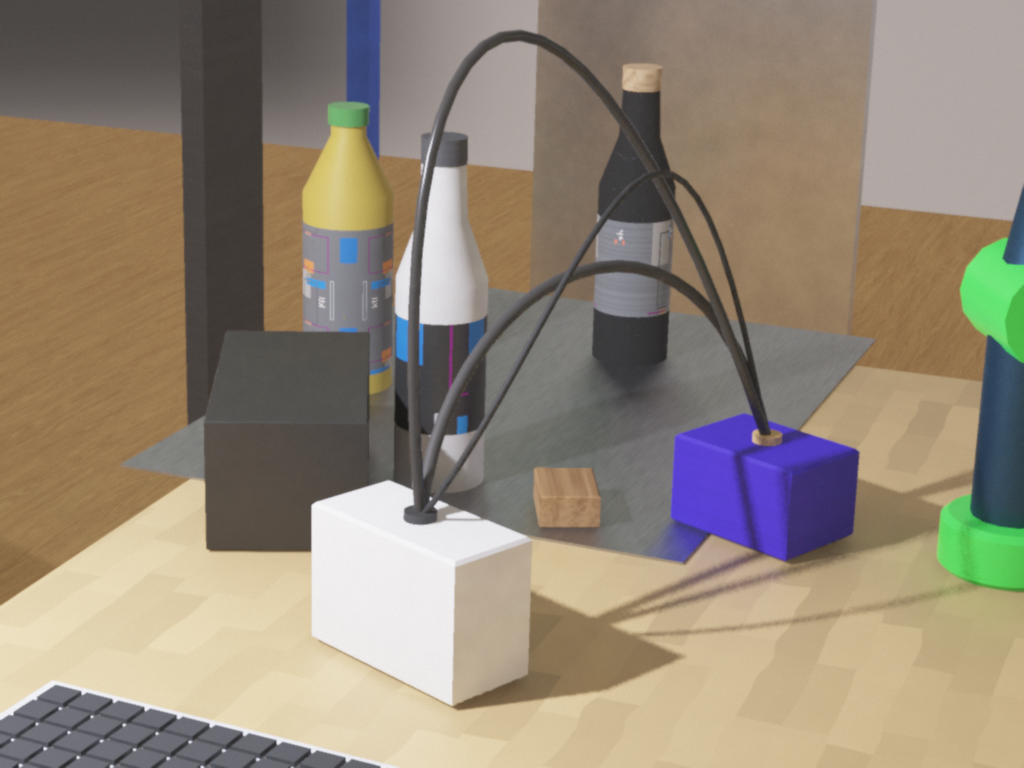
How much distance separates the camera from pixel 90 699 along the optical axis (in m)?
1.073

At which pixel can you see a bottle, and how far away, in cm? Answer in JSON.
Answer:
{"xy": [444, 324], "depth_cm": 137.0}

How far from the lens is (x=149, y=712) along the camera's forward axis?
1061mm

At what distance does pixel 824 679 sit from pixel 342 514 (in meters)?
0.275

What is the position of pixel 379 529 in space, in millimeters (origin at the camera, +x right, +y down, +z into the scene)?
(-70, 76, 1125)

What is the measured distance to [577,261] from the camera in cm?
112.4

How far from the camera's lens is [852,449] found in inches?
52.48

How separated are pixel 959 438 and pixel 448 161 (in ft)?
1.469

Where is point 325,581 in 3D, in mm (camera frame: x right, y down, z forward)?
(-101, 107, 1165)

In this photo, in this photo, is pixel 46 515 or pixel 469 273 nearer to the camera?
pixel 469 273

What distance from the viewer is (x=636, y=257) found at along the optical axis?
165.7cm

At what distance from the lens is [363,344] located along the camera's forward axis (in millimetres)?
1435

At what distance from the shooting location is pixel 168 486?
3.724 m

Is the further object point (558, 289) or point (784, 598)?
point (784, 598)

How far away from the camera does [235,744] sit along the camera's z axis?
103.2 cm

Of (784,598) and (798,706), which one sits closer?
(798,706)

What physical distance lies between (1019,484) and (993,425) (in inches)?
1.52

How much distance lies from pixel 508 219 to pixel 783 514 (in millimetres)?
4418
